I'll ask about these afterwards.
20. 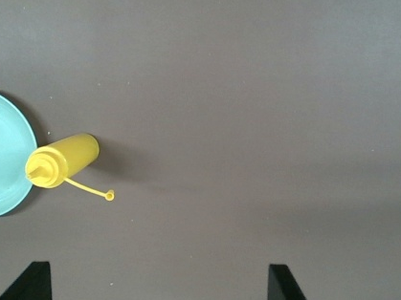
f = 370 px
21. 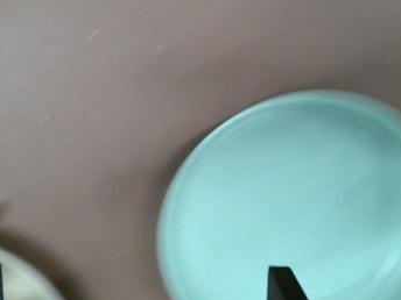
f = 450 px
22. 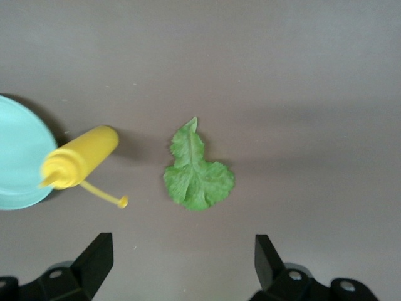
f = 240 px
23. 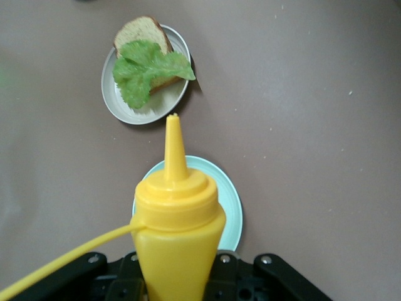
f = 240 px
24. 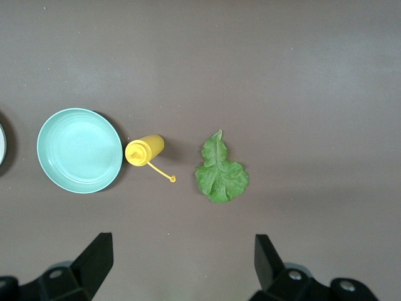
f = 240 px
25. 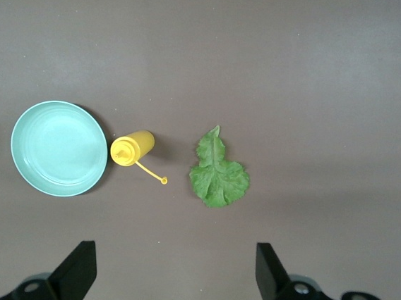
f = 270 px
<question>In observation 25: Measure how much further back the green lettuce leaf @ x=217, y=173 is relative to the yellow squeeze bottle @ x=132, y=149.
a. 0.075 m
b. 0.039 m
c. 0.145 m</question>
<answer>c</answer>
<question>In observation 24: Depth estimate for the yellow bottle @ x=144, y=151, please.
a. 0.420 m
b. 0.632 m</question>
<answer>a</answer>
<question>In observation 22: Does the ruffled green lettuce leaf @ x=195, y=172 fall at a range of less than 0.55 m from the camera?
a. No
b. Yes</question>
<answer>b</answer>
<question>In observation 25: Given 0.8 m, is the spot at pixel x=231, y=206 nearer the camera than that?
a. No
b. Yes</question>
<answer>b</answer>
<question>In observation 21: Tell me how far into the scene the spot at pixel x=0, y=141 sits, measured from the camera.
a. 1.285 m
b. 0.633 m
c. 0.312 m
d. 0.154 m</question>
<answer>c</answer>
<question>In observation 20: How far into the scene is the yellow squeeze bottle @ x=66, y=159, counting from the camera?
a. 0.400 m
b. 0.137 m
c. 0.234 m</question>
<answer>a</answer>
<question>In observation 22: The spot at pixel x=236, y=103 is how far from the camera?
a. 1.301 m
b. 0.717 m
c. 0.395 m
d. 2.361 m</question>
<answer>c</answer>
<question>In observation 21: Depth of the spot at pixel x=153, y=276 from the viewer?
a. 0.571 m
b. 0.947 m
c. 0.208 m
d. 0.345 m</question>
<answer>d</answer>
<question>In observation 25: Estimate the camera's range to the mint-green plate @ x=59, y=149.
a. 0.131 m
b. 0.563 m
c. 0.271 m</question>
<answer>b</answer>
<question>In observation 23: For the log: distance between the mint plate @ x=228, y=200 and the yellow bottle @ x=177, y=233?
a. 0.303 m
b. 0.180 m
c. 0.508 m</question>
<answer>a</answer>
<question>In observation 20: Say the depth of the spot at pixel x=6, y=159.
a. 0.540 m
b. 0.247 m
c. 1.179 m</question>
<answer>a</answer>
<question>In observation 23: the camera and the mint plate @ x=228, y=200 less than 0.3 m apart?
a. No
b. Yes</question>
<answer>a</answer>
